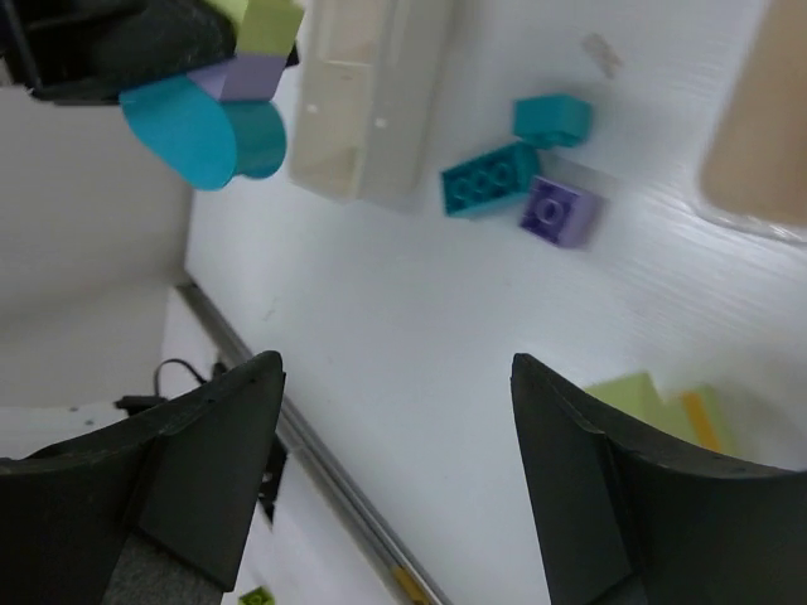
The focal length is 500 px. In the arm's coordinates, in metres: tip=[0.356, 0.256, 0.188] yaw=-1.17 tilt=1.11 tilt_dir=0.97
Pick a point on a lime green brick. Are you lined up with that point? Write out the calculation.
Lime green brick: at (270, 24)
Going straight down, the gripper lands at: (636, 331)
Offset right in the picture ≈ -0.054 m
Offset up in the picture ≈ 0.118 m
Picture right, in the arm's axes = (cos(yaw), sin(yaw)) = (cos(-1.17), sin(-1.17)) = (0.390, -0.921)
Picture up, in the arm's axes = (-sin(yaw), cos(yaw)) = (0.921, 0.390)
Move = offset right × picture right + offset up × picture up = -0.054 × (0.390, -0.921) + 0.118 × (0.921, 0.390) = (0.088, 0.096) m
Goal = tip + move = (0.356, 0.256) + (0.088, 0.096) = (0.444, 0.352) m
Distance to move = √(0.088² + 0.096²) = 0.130 m
Lined up (within 0.02 m)? 0.130 ≥ 0.02, so no
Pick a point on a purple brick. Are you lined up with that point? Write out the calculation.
Purple brick: at (561, 211)
Going straight down, the gripper lands at: (636, 331)
Offset right in the picture ≈ -0.033 m
Offset up in the picture ≈ 0.065 m
Picture right, in the arm's axes = (cos(yaw), sin(yaw)) = (cos(-1.17), sin(-1.17)) = (0.390, -0.921)
Picture up, in the arm's axes = (-sin(yaw), cos(yaw)) = (0.921, 0.390)
Move = offset right × picture right + offset up × picture up = -0.033 × (0.390, -0.921) + 0.065 × (0.921, 0.390) = (0.047, 0.056) m
Goal = tip + move = (0.356, 0.256) + (0.047, 0.056) = (0.403, 0.312) m
Distance to move = √(0.047² + 0.056²) = 0.073 m
Lined up (within 0.02 m)? 0.073 ≥ 0.02, so no
